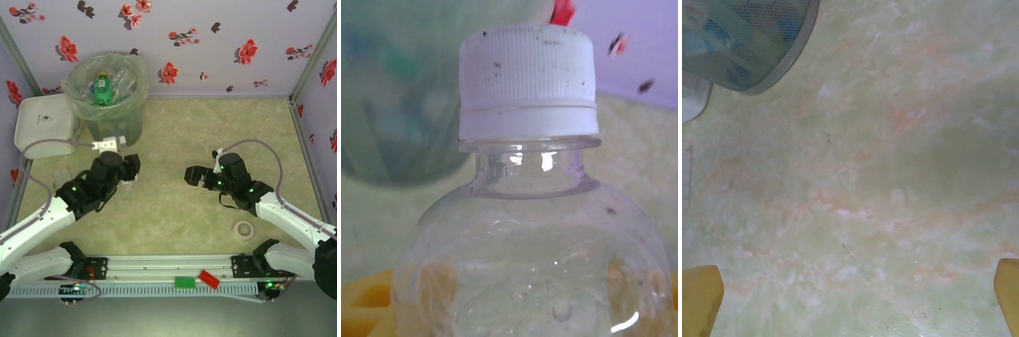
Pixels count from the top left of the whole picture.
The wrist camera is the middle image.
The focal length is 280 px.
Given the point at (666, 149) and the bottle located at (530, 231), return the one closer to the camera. The bottle located at (530, 231)
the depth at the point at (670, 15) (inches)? 19.9 in
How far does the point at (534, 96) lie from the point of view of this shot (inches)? 2.7 in
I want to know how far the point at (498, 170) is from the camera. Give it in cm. 7.9 cm
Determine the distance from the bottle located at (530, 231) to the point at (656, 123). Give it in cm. 64.1 cm
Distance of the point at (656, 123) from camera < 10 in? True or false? False
